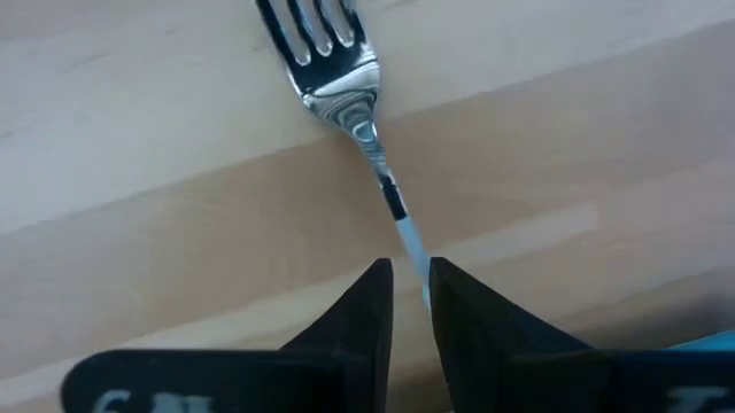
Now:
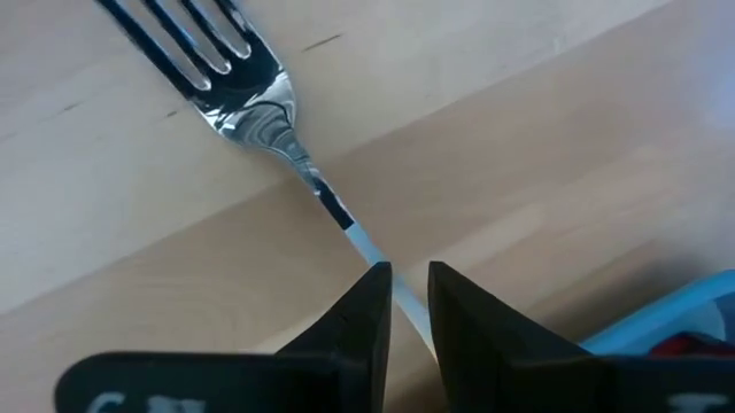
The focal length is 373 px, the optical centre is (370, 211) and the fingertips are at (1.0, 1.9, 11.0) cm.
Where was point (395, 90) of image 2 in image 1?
[463, 60]
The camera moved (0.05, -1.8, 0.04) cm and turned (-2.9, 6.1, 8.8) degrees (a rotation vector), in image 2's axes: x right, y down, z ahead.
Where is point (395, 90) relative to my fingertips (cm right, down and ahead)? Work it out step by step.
Match in image 1: (463, 60)
Lens distortion: small
Without the rotation = (463, 60) rotated by (2.9, -6.1, -8.8) degrees = (398, 31)
Parallax in y = 31 - 90 = -59 px
Pixels from centre = 31 - 211 = -180 px
Depth = (focal length * move down - pixels from centre * move ahead) / parallax = (373 * (-1.8) - (-180) * 0.04) / (-59) = (-671.4 - (-7.2)) / (-59) = -664.2 / (-59) = 11.3 cm
Right of the camera = (x - centre x) * depth / focal length = (395 - 370) * 11.3 / 373 = 0.8 cm
Down from the camera = (y - centre y) * depth / focal length = (90 - 211) * 11.3 / 373 = -3.7 cm
From the fingertips = (right, down, depth) - fingertips = (0.8, -3.7, 11.3) - (1.0, 1.9, 11.0) = (-0.2, -5.6, 0.3) cm
Between the fingers? no
